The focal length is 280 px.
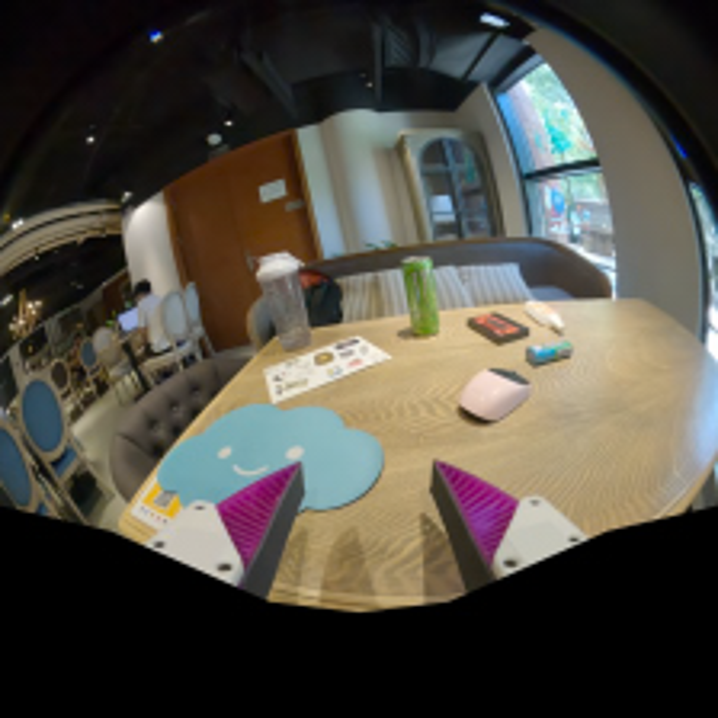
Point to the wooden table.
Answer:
(626, 434)

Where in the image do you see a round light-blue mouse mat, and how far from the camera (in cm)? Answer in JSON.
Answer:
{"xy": [274, 459], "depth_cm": 30.4}

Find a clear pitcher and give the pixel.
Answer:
[283, 302]

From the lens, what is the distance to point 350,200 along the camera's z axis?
2569mm

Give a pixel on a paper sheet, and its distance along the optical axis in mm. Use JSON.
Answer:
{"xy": [325, 370], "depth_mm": 499}

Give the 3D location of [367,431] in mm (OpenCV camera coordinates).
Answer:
(9, 87, 328)

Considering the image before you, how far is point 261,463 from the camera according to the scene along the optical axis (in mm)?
303

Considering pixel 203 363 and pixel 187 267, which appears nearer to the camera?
pixel 203 363

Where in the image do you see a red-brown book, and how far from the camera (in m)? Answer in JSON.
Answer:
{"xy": [498, 325], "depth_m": 0.496}

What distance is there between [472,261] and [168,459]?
5.401ft

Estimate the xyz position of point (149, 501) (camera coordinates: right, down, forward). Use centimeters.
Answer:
(-27.6, 18.8, 24.6)

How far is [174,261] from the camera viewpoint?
9.227ft

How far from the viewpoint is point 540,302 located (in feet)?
1.902

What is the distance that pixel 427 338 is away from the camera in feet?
1.777

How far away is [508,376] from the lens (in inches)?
12.28

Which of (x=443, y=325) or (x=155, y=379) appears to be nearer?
(x=443, y=325)

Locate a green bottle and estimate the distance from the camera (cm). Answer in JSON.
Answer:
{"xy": [421, 296], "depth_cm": 51.5}

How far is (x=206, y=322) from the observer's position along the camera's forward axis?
3.303 metres

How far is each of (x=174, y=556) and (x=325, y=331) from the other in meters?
0.660

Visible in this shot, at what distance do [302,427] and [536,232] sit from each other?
250.2 centimetres

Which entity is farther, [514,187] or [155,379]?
[155,379]

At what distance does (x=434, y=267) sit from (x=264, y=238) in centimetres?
224.0

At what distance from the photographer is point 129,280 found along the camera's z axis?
115.58 inches
